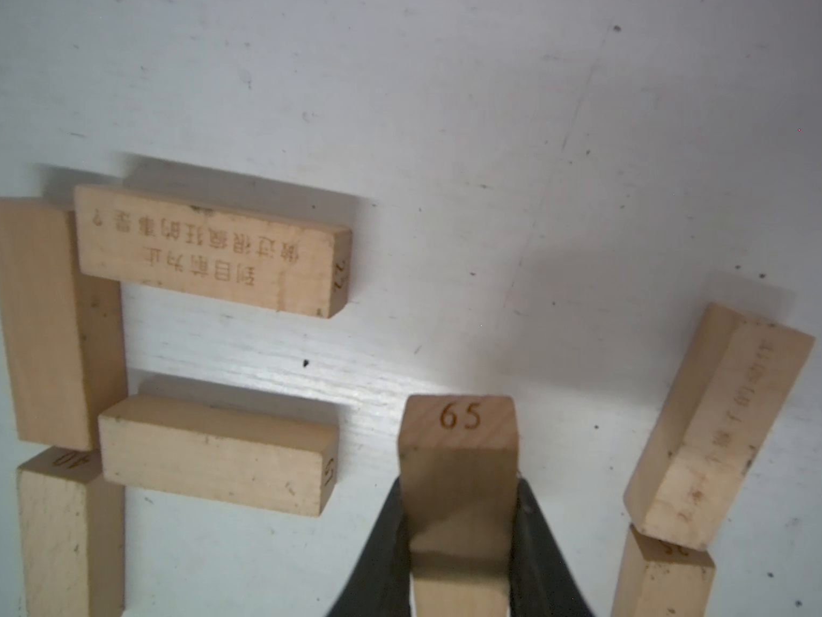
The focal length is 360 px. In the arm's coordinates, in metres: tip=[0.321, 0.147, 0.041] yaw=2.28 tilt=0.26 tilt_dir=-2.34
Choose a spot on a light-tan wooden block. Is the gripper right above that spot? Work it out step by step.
Light-tan wooden block: at (457, 436)
Spot straight below the gripper: (460, 500)
Gap right in the image ≈ -0.001 m
Gap up in the image ≈ 0.028 m
Image right, in the arm's axes = (cos(yaw), sin(yaw)) = (cos(2.28), sin(2.28)) = (-0.651, 0.759)
Image up, in the arm's axes = (-sin(yaw), cos(yaw)) = (-0.759, -0.651)
Move = gap right × image right + gap up × image up = -0.001 × (-0.651, 0.759) + 0.028 × (-0.759, -0.651) = (-0.021, -0.019) m
Target = tip + move = (0.321, 0.147) + (-0.021, -0.019) = (0.300, 0.128) m
Length of the move = √((-0.021)² + (-0.019)²) = 0.028 m
Lined up (within 0.02 m)? 0.028 ≥ 0.02, so no
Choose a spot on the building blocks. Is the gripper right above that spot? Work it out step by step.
Building blocks: at (213, 252)
Spot straight below the gripper: (460, 500)
Gap right in the image ≈ -0.070 m
Gap up in the image ≈ 0.059 m
Image right, in the arm's axes = (cos(yaw), sin(yaw)) = (cos(2.28), sin(2.28)) = (-0.651, 0.759)
Image up, in the arm's axes = (-sin(yaw), cos(yaw)) = (-0.759, -0.651)
Move = gap right × image right + gap up × image up = -0.070 × (-0.651, 0.759) + 0.059 × (-0.759, -0.651) = (0.001, -0.092) m
Target = tip + move = (0.321, 0.147) + (0.001, -0.092) = (0.322, 0.055) m
Length of the move = √(0.001² + (-0.092)²) = 0.092 m
Lined up (within 0.02 m)? 0.092 ≥ 0.02, so no
